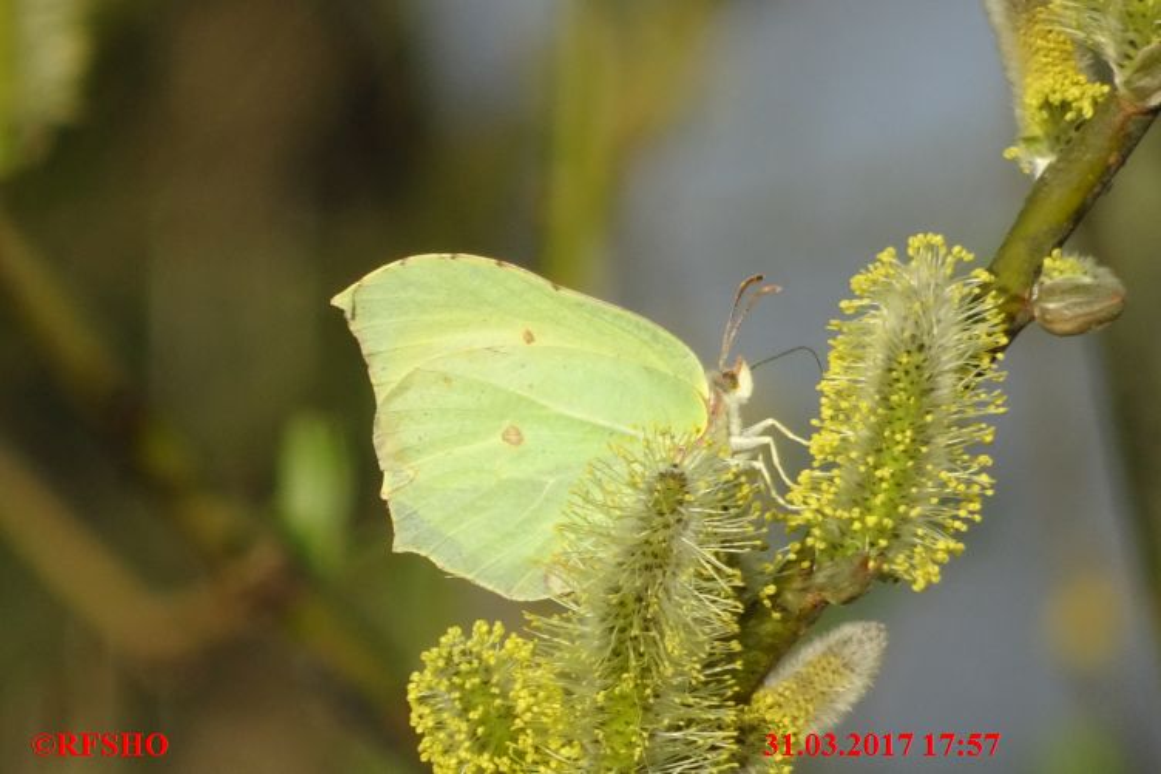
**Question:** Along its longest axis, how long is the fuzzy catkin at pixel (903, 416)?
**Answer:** Approx. 0.9 inches

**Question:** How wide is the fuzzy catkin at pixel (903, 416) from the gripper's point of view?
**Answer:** Approx. 0.5 inches

